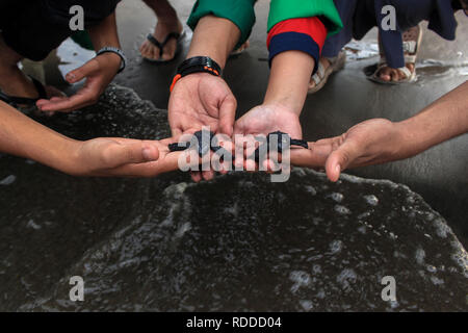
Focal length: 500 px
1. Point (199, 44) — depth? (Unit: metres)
Approx. 0.756 metres
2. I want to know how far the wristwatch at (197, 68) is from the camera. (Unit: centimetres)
Approx. 72.3 centimetres
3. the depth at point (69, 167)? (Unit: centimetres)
Approx. 60.6 centimetres
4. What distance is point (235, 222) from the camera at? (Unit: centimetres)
Approx. 65.8 centimetres
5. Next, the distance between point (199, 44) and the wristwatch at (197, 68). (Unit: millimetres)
Approx. 54 millimetres
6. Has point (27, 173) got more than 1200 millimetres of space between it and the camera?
No
